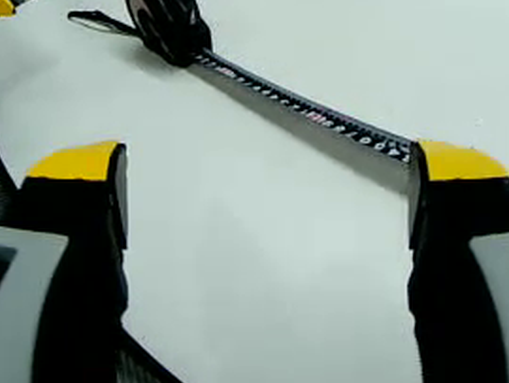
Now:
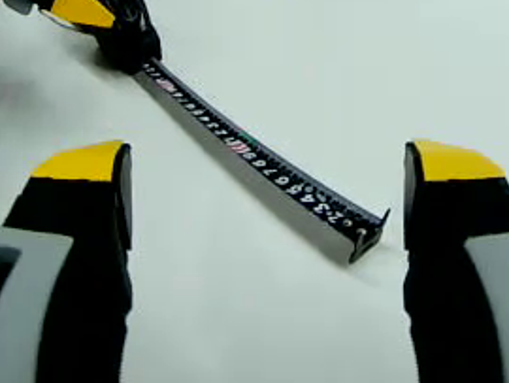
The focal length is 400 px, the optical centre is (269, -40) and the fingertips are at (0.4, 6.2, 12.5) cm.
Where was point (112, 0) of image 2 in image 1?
out of view
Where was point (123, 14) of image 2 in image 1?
[175, 6]
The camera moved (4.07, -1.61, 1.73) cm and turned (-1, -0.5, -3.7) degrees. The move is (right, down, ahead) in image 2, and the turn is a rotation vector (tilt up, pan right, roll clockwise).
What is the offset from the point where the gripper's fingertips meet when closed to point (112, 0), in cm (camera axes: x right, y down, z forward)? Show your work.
Same point in image 1: out of view, so can't triangulate
Depth ≈ 32.2 cm
Right of the camera ≈ -13.5 cm
Down from the camera ≈ 3.5 cm
Offset = (right, down, depth) − fingertips = (-13.5, 3.5, 32.2) − (0.4, 6.2, 12.5) = (-13.9, -2.7, 19.7) cm
Between the fingers? no
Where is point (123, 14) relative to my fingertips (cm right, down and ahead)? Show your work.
Same point in image 1: (175, 6)
Lens distortion: too large to triangulate
Depth ≈ 32.3 cm
Right of the camera ≈ -12.5 cm
Down from the camera ≈ 4.6 cm
Offset = (right, down, depth) − fingertips = (-12.5, 4.6, 32.3) − (0.4, 6.2, 12.5) = (-12.9, -1.6, 19.8) cm
Between the fingers? no
